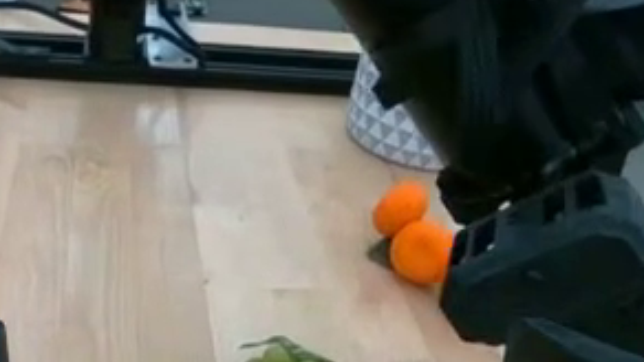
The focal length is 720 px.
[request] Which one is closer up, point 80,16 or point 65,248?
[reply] That would be point 65,248.
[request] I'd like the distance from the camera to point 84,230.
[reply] It's roughly 49.5 cm from the lens.
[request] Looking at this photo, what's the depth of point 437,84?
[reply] The depth is 25.0 cm.
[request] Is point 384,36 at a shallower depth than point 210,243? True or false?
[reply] true
